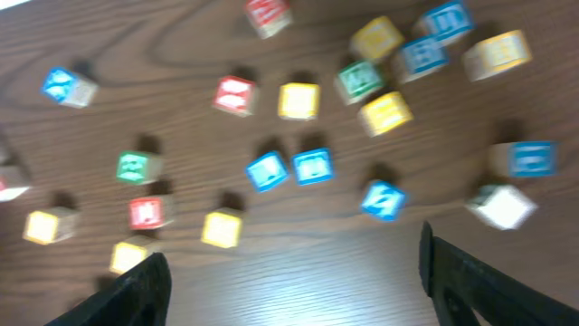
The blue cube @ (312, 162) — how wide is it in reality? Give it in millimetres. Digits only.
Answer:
35
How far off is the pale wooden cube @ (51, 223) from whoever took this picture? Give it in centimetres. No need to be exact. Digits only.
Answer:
31
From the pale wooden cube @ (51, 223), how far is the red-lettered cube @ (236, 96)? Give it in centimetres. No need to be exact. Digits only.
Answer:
24
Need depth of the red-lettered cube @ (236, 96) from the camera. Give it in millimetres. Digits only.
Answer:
290
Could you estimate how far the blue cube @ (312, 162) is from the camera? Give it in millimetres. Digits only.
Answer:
282
